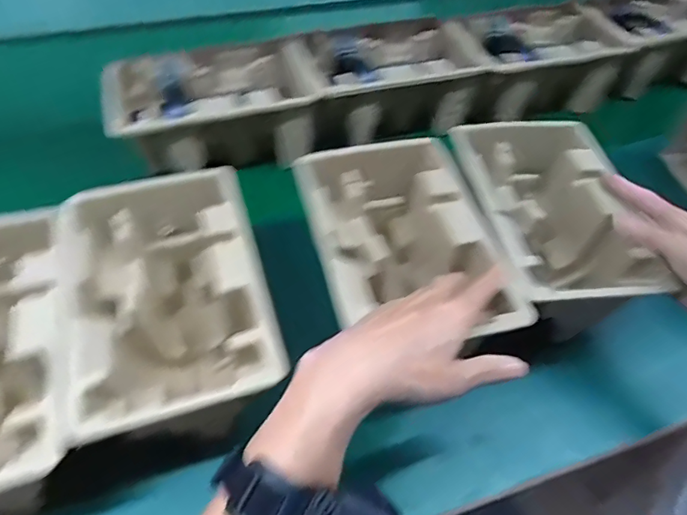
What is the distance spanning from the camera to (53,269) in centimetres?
37.9

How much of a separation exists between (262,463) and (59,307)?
0.210 m

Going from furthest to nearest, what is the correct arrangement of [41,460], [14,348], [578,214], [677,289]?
[578,214] → [677,289] → [14,348] → [41,460]

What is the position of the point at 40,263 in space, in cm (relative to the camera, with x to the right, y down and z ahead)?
(-24.0, 0.5, 37.9)

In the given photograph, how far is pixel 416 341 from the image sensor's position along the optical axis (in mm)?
287

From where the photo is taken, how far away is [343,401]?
261 millimetres

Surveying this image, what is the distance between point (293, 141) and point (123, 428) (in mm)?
380

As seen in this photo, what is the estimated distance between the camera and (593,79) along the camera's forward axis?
660mm

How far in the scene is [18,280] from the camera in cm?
36.6

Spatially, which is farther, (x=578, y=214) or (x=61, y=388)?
(x=578, y=214)

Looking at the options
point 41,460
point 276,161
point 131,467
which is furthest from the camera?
point 276,161

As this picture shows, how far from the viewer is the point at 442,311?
30.6 centimetres

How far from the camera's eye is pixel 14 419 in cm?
30.2

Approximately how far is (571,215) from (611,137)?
0.316m

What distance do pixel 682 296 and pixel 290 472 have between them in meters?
0.346

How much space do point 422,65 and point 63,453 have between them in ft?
1.808

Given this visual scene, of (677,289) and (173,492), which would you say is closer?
(677,289)

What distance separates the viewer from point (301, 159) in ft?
1.564

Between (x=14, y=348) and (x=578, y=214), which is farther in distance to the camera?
(x=578, y=214)

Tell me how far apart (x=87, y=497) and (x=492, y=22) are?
737mm

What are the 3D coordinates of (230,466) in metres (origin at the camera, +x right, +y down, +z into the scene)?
(-0.063, 0.118, 0.269)

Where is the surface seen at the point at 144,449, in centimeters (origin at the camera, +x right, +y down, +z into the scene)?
(-18.1, 17.4, 43.4)

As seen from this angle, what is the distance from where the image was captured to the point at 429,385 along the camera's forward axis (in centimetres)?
28.4
